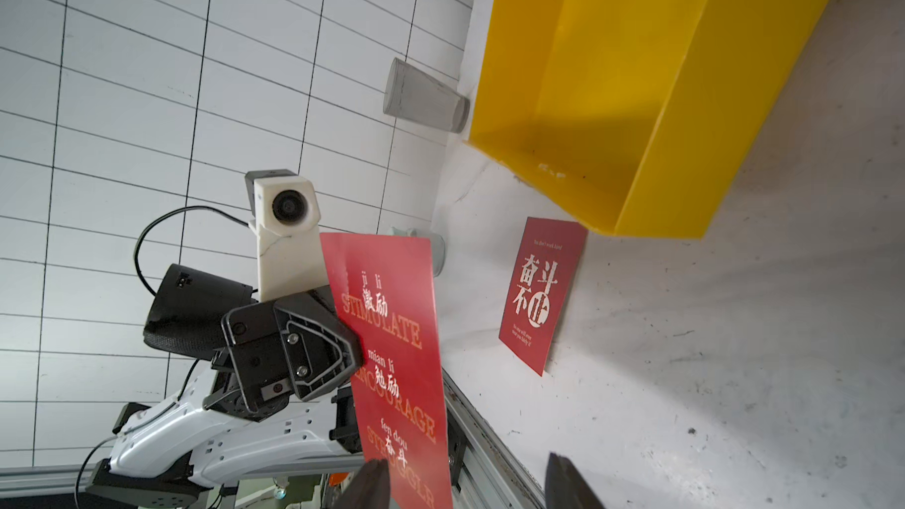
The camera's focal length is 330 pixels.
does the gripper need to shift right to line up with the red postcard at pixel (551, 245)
yep
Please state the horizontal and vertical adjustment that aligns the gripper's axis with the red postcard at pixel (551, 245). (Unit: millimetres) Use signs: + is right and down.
87, 32
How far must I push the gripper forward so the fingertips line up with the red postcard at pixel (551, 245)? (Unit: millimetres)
266
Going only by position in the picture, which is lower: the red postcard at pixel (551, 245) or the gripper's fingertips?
the gripper's fingertips
